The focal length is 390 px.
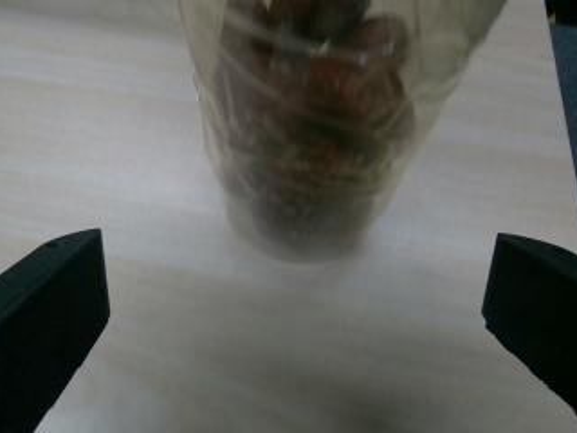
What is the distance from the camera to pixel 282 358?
0.135 metres

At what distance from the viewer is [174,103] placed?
18.4 cm

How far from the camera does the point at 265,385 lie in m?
0.131

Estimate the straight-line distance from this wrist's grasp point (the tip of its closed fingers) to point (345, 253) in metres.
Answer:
0.047

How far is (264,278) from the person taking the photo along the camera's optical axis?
148mm

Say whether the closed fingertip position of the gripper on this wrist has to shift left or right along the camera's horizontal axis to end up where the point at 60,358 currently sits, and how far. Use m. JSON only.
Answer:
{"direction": "left", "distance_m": 0.042}

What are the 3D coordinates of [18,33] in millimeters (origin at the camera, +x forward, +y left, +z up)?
(202, 148, 101)

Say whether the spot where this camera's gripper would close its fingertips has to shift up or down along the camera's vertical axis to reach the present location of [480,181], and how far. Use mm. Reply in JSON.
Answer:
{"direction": "up", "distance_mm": 21}

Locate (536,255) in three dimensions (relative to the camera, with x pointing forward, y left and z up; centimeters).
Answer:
(8.2, -4.9, -0.8)

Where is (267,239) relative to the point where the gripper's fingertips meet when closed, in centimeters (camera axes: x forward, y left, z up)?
(3.7, 0.8, -0.2)

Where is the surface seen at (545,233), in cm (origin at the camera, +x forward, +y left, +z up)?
(16.1, -10.1, -0.7)

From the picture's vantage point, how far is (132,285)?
143mm

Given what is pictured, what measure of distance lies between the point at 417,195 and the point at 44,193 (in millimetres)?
158

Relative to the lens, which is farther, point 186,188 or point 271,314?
point 186,188

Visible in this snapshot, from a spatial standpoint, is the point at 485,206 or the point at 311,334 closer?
the point at 311,334

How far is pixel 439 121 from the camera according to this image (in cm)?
18.4

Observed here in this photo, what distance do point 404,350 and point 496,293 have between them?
5.6 cm

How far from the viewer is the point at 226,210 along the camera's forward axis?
0.520 feet

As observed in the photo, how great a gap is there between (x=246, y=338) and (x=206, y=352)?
1.5 cm

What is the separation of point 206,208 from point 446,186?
10.1 cm

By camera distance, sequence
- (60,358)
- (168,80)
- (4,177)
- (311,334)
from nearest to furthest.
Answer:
(60,358) → (311,334) → (4,177) → (168,80)

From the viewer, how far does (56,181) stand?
0.532 ft

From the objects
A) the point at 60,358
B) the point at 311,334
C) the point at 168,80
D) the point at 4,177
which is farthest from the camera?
the point at 168,80

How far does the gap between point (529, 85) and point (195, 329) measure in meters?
0.191

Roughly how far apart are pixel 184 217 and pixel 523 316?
4.66 inches

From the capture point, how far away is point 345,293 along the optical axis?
0.481 feet

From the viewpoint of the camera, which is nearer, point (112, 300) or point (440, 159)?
point (112, 300)
